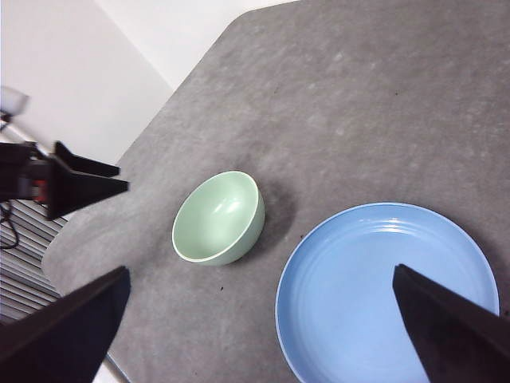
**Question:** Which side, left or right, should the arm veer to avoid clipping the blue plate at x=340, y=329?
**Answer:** left

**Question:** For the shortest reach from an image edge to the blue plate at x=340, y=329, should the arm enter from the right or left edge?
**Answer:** right

